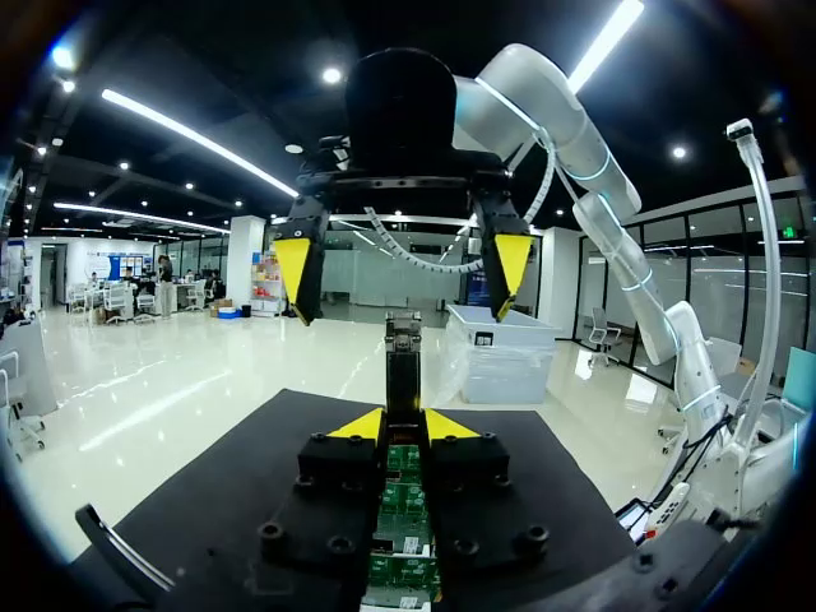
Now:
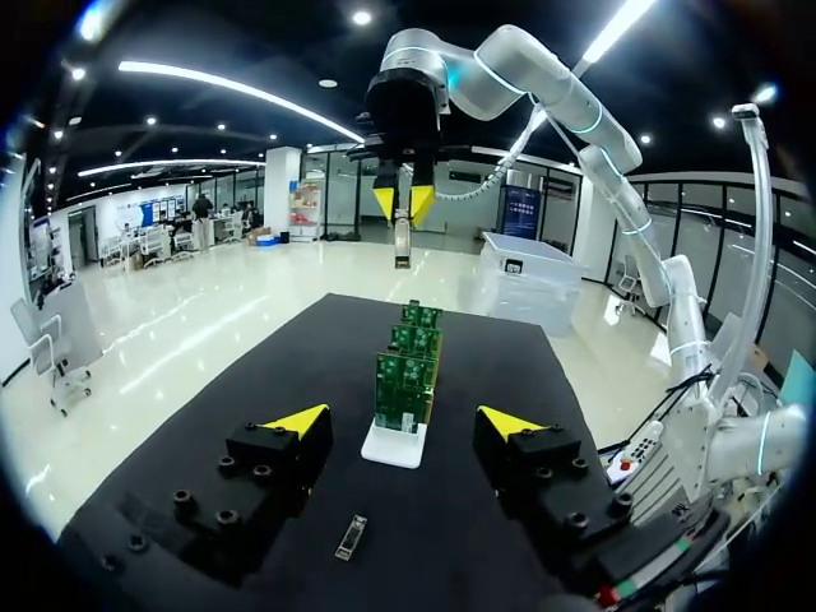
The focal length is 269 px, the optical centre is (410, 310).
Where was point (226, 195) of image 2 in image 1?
[191, 261]
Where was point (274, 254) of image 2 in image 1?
[236, 328]
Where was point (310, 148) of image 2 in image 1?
[274, 219]
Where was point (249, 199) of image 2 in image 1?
[213, 268]
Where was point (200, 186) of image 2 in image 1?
[167, 248]
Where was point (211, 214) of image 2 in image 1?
[174, 279]
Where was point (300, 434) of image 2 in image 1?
on the gripper
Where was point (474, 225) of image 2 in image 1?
[437, 297]
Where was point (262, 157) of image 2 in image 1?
[226, 224]
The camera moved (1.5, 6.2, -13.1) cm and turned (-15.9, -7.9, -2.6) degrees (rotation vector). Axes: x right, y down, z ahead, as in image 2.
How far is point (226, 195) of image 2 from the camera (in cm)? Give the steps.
Same point in image 1: (191, 261)
Lens distortion: too large to triangulate
Depth ≈ 528.1 cm
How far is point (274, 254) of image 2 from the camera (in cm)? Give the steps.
Same point in image 1: (236, 328)
Lens distortion: too large to triangulate
Depth ≈ 471.7 cm
